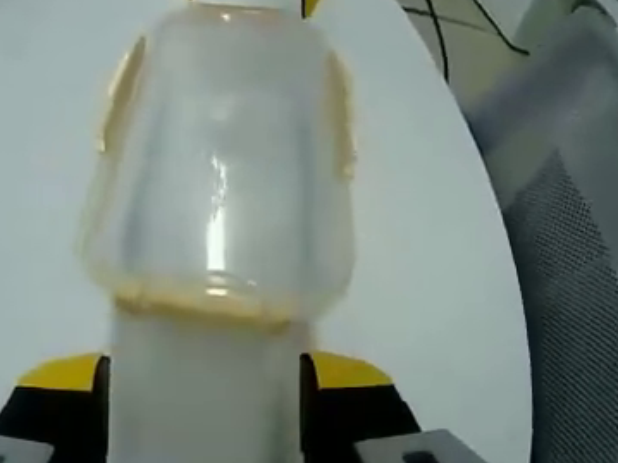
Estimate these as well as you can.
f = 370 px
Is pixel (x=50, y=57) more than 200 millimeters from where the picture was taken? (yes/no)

yes

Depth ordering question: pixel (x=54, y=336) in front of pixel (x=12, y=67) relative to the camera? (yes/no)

yes

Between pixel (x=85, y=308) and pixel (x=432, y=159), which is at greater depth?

pixel (x=432, y=159)

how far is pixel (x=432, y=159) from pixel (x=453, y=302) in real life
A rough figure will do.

roughly 111 millimeters

